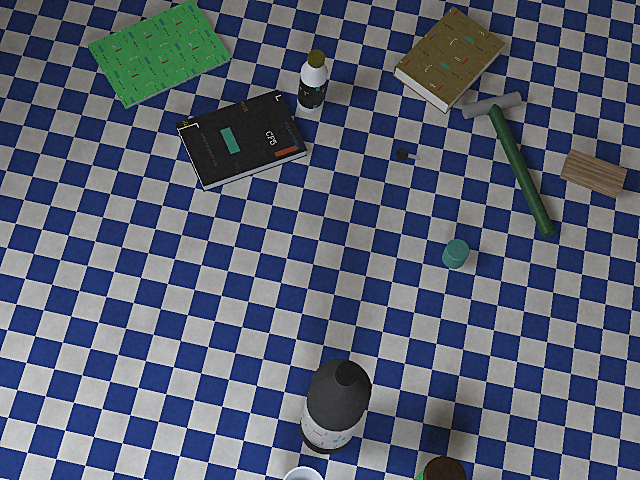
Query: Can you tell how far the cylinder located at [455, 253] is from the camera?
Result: 1.86 m
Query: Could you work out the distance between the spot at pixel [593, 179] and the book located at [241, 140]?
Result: 0.64 m
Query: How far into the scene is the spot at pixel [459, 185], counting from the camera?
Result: 1.96 m
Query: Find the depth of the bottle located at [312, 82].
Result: 1.90 m
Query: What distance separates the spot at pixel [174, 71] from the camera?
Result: 1.99 m
